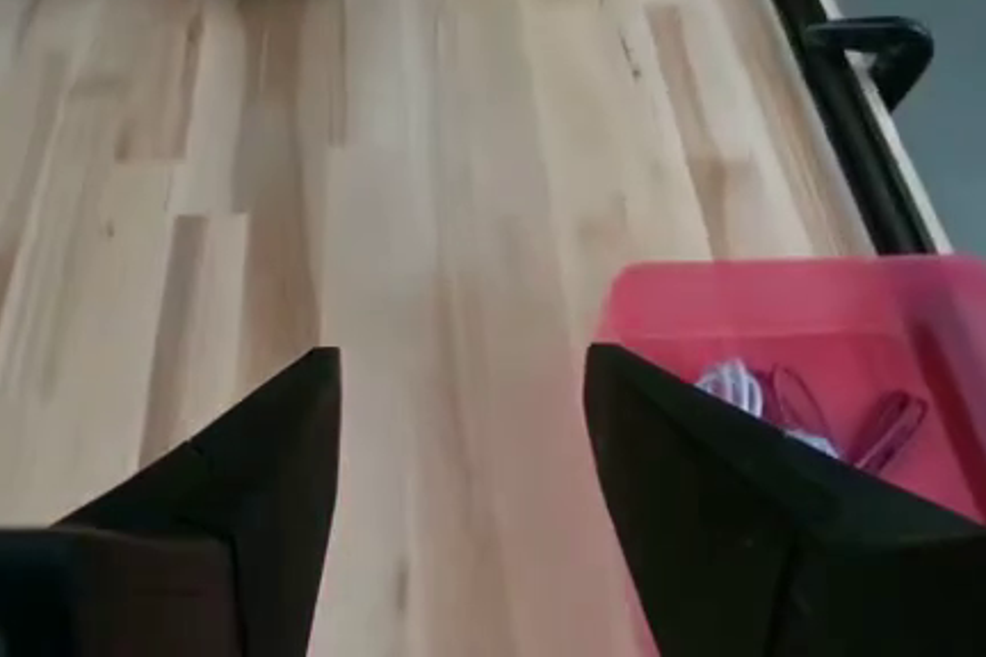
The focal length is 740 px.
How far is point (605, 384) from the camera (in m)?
0.096
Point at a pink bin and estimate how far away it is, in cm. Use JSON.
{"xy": [877, 325], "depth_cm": 39.8}
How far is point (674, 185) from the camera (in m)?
0.448
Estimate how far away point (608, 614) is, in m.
0.332
